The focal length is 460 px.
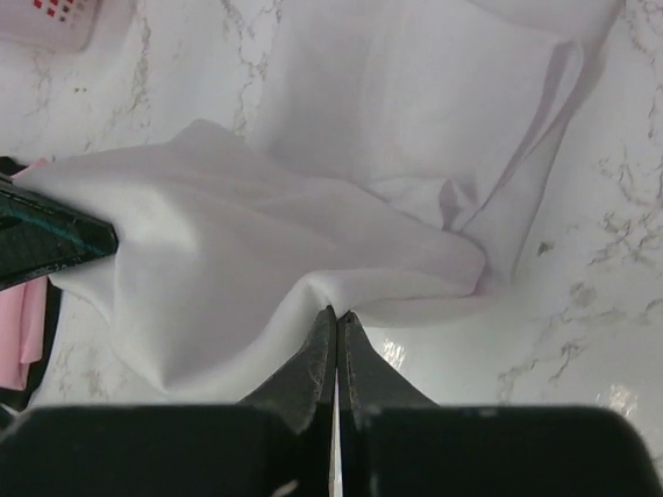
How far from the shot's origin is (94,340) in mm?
412

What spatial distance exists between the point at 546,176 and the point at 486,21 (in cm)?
10.9

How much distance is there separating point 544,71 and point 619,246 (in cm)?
11.1

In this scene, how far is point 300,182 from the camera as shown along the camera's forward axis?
0.285m

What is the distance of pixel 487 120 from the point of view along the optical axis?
27.8 centimetres

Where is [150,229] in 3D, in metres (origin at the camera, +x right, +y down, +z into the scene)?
(-0.075, -0.008, 0.192)

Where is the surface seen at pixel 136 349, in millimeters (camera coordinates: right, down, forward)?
(-74, 39, 173)

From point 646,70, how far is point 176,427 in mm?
299

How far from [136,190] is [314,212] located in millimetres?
96

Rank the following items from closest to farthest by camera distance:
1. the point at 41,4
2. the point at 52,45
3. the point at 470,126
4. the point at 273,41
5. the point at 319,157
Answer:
the point at 470,126 → the point at 319,157 → the point at 273,41 → the point at 41,4 → the point at 52,45

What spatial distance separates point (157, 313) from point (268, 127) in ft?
0.674

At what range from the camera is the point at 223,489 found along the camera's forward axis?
3.0 cm

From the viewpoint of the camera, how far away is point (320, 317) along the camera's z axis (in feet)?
0.449

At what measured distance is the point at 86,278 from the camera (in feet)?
0.634

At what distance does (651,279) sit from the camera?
0.750 ft

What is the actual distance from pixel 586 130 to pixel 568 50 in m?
0.051

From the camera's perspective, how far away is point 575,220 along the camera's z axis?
0.249 m

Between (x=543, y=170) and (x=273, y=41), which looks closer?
(x=543, y=170)

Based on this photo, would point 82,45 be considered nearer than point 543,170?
No

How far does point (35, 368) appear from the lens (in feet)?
1.439

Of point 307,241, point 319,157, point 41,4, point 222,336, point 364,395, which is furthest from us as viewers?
point 41,4

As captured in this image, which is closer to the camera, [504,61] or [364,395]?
[364,395]

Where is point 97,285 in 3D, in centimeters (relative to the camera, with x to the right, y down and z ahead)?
(-9.8, 1.6, 19.2)
